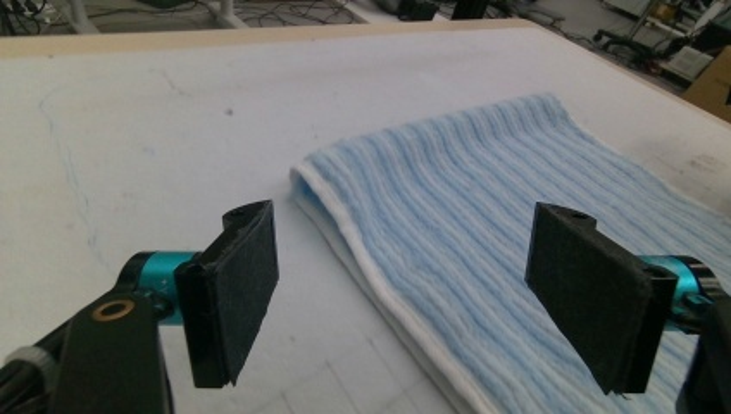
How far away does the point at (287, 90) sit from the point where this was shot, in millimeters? I'd estimate 276mm.
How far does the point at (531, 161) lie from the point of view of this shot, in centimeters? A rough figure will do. Approximately 28cm.
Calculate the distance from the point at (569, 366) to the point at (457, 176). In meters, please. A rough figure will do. Somewhere around 0.13m.
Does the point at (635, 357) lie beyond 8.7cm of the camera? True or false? False.
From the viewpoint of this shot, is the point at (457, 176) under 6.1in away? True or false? False.
